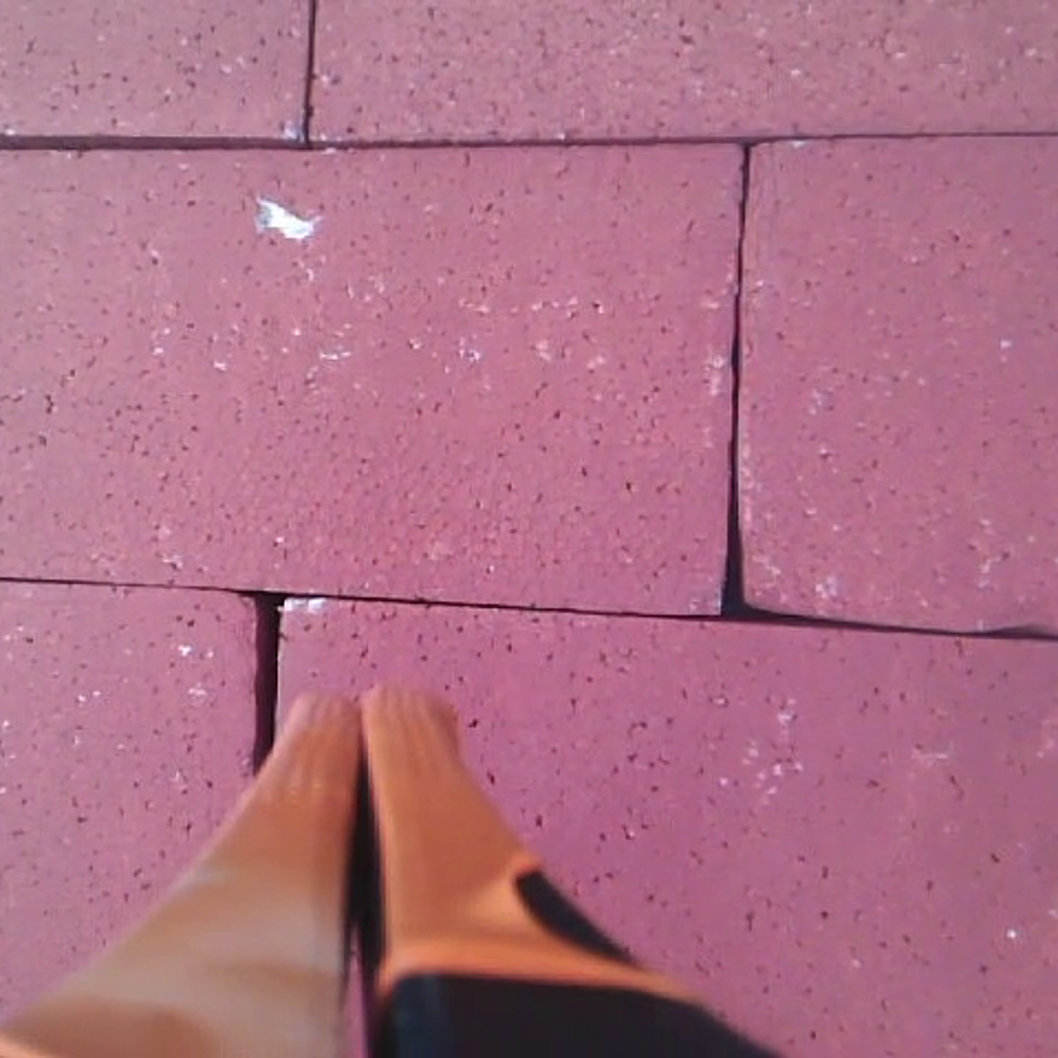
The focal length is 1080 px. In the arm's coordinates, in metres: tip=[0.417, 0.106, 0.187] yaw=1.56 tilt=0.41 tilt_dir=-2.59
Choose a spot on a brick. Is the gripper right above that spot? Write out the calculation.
Brick: pixel (911, 435)
Where the gripper would land: (497, 601)
Error right in the picture ~ 0.097 m
Error up in the picture ~ 0.043 m
Picture right, in the arm's axes = (cos(yaw), sin(yaw)) = (cos(1.56), sin(1.56)) = (0.011, 1.000)
Picture up, in the arm's axes = (-sin(yaw), cos(yaw)) = (-1.000, 0.011)
Move = error right * picture right + error up * picture up = 0.097 * (0.011, 1.000) + 0.043 * (-1.000, 0.011) = (-0.042, 0.097) m
Goal = tip + move = (0.417, 0.106) + (-0.042, 0.097) = (0.375, 0.203) m
Distance to move = sqrt((-0.042)**2 + 0.097**2) = 0.106 m
Lined up (within 0.02 m)? 0.106 >= 0.02, so no
